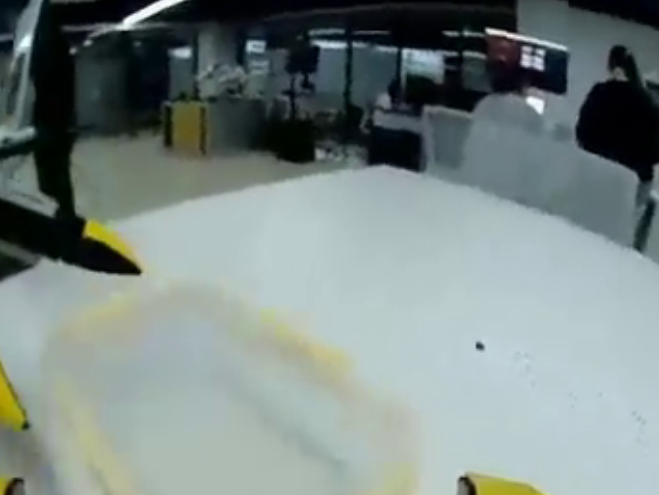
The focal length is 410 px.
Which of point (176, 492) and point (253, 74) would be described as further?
point (253, 74)

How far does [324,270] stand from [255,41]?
5153mm

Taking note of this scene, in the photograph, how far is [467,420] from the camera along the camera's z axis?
25.6cm

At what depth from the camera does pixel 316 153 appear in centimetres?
496.5

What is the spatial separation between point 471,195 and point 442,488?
770 millimetres

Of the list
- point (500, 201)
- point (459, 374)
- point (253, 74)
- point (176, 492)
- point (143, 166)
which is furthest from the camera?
point (253, 74)

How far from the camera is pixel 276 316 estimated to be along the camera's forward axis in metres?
0.354

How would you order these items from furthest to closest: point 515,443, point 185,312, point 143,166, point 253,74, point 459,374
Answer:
1. point 253,74
2. point 143,166
3. point 185,312
4. point 459,374
5. point 515,443

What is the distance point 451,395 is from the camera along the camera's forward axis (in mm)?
279

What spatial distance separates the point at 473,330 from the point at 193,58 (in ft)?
17.962

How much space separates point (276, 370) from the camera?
28.7 cm

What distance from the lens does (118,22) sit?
434.0cm

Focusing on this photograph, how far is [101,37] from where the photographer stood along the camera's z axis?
433.1 centimetres

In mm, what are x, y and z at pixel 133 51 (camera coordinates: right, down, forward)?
(-2436, -2732, 4590)

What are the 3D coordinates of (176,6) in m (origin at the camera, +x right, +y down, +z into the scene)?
(-1.815, -3.292, 4.517)

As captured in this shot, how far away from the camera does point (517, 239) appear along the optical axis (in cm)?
63.6

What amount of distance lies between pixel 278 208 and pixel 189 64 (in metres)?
5.097

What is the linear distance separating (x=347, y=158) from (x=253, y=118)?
4.259 feet

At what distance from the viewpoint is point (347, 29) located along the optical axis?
14.909ft

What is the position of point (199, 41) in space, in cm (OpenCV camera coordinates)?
(-155.9, -278.7, 475.4)

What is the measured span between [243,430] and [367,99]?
4.834 m
